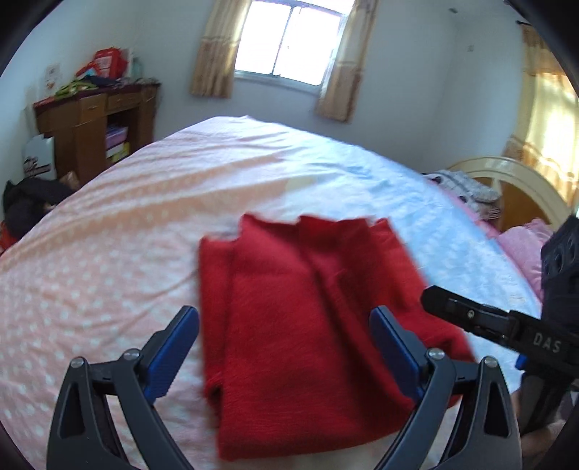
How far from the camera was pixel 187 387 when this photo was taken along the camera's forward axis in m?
0.119

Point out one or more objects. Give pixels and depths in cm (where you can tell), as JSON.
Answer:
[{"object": "wooden desk", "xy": [94, 127]}, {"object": "headboard", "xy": [507, 181]}, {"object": "red knitted garment", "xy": [304, 311], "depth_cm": 17.4}]

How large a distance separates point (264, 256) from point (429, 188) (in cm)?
113.4

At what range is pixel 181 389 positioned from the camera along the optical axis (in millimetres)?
116

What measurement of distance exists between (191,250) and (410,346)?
0.682 feet

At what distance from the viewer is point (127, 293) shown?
15.5 centimetres

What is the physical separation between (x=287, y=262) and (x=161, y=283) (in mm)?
122

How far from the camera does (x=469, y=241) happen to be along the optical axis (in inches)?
20.28

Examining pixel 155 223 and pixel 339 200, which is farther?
pixel 339 200

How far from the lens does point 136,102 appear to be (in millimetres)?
1257

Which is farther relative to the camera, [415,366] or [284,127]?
[284,127]

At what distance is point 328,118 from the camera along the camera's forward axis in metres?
1.799

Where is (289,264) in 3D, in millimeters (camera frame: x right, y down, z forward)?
(7, 17, 215)

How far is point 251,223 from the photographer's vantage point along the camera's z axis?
0.272 meters

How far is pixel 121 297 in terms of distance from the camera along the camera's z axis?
0.149 meters

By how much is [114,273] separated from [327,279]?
203 millimetres

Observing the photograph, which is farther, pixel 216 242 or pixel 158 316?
pixel 216 242

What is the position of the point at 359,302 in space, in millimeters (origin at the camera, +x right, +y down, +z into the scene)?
(67, 48, 182)
